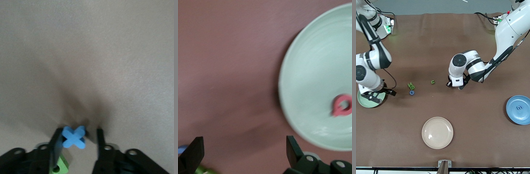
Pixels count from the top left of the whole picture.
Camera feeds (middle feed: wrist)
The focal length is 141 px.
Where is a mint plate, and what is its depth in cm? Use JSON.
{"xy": [319, 72], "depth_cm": 20.4}
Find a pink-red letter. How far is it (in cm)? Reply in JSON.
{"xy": [344, 105], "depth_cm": 20.9}
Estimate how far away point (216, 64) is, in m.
0.21
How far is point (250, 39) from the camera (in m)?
0.20
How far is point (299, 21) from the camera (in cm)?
19.6
